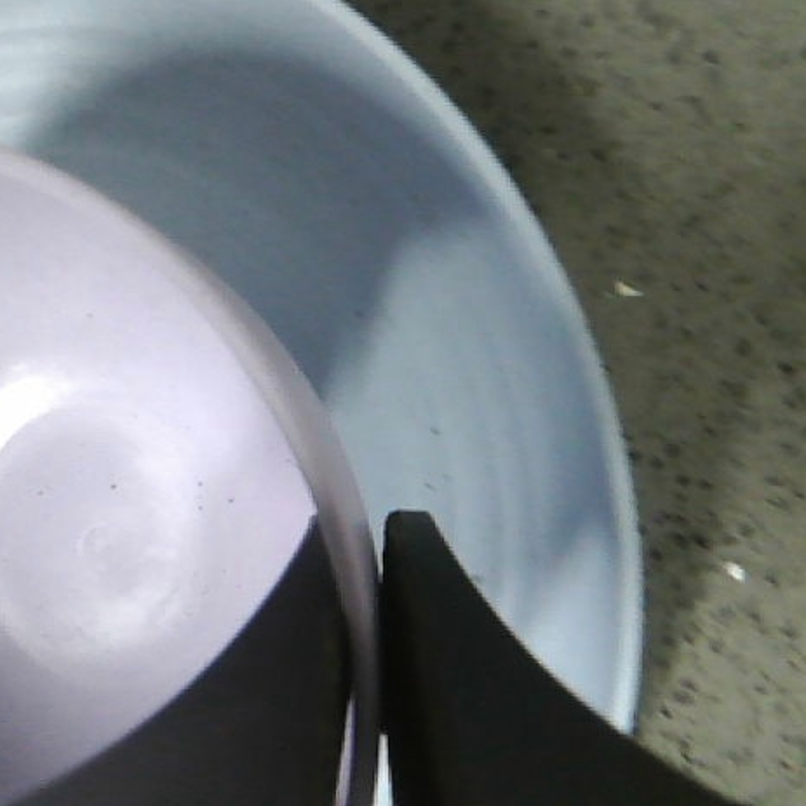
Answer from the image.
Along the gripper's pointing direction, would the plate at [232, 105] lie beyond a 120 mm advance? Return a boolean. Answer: False
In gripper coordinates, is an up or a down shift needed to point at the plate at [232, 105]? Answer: up
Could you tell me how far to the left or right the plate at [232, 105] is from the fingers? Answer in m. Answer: 0.025 left
